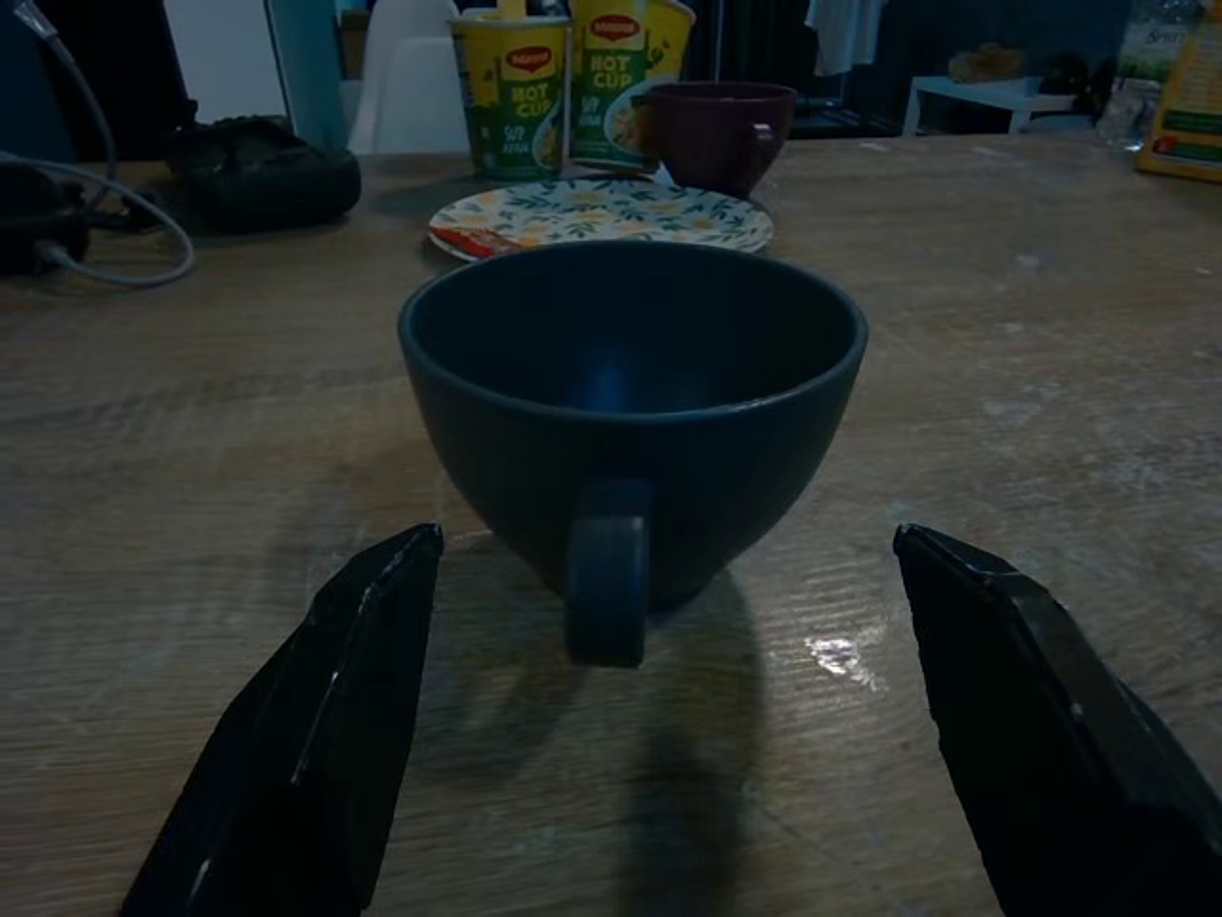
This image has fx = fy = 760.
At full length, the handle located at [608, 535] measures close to three centimetres.
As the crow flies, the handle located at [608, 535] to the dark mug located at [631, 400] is ten centimetres.
